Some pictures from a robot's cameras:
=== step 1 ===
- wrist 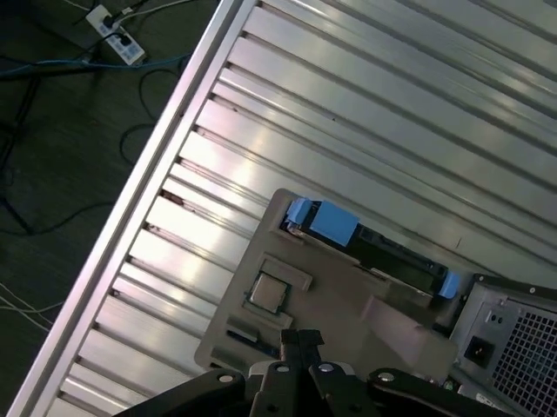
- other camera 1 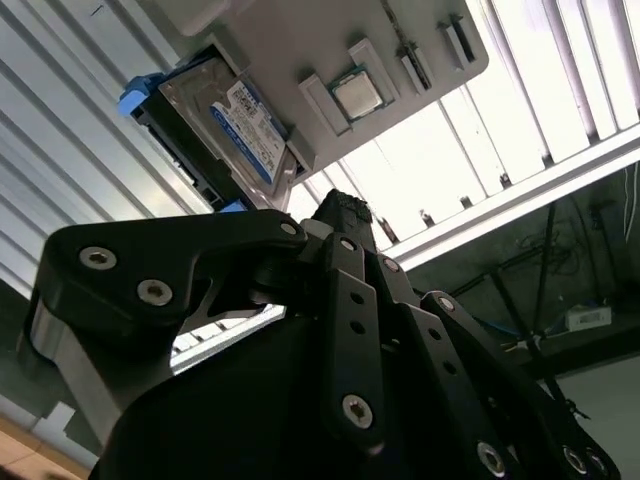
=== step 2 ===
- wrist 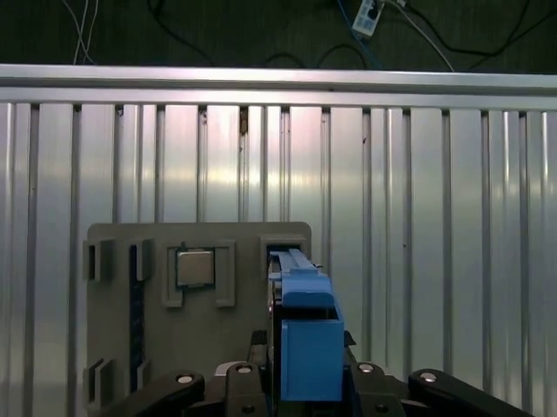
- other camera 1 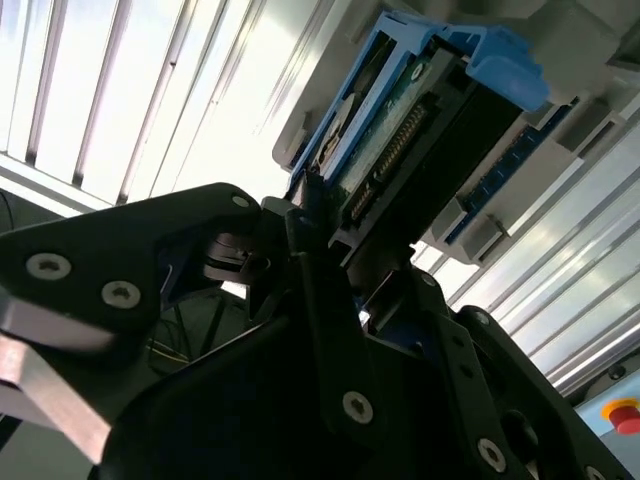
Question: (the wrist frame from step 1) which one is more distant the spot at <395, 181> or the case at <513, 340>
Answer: The spot at <395, 181>, it's more distant.

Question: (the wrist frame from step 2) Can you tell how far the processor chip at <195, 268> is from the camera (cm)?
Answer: Maybe 31.0 cm.

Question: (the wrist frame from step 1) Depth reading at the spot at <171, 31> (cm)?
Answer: 123.1 cm.

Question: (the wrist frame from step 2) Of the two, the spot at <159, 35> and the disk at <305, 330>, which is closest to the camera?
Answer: The disk at <305, 330> is closer to the camera.

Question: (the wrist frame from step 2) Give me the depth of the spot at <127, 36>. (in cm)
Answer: 117.2 cm, roughly.

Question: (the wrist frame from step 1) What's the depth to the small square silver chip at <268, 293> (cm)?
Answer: Maybe 35.8 cm.

